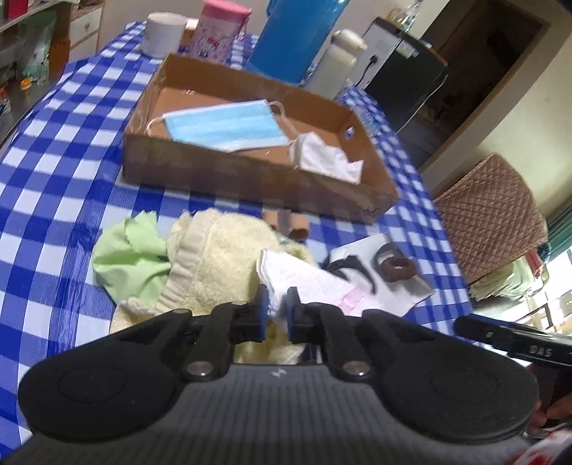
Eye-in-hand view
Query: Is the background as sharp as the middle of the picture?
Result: No, the room at the upper right looks softer and blurrier than the table.
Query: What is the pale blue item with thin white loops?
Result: A face mask
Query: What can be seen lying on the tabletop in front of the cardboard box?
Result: Green cloth, cream towel, white cloths and small brown items
Query: what depth is the green cloth at (132, 254) at
I need it in centimetres. Tell me briefly.
Result: Approximately 17.6 centimetres.
Query: how far away is the point at (230, 177) from the camera in this shot
I need it in centimetres. Tell me briefly.
Result: Its depth is about 26.3 centimetres.
